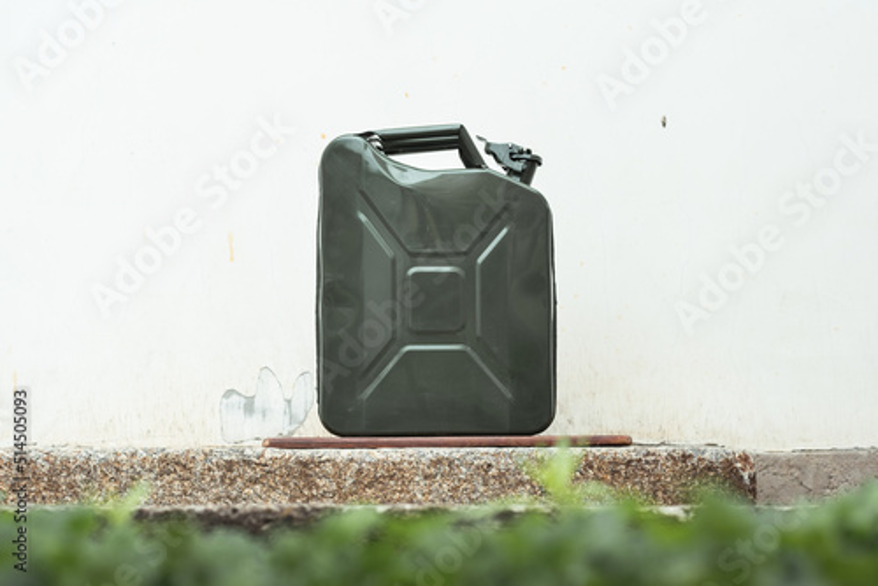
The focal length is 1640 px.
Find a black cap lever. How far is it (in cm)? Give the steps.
Position in the image: (513, 158)
Edges: (476, 137), (536, 171)
Apparent span = √((536 − 476)² + (171 − 137)²) = 69 px
Physical span ≈ 9.4 cm
Depth = focal length × physical span / apparent span = 1640 × 9.4 / 69 = 223.4 cm
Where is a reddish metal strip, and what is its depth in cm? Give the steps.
Position in the image: (452, 443)
Edges: (262, 443), (627, 439)
Apparent span = √((627 − 262)² + (443 − 439)²) = 365 px
Physical span ≈ 47.4 cm
Depth = focal length × physical span / apparent span = 1640 × 47.4 / 365 = 213.0 cm
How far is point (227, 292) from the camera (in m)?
2.685
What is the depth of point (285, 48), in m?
2.695
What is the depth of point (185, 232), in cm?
267.8
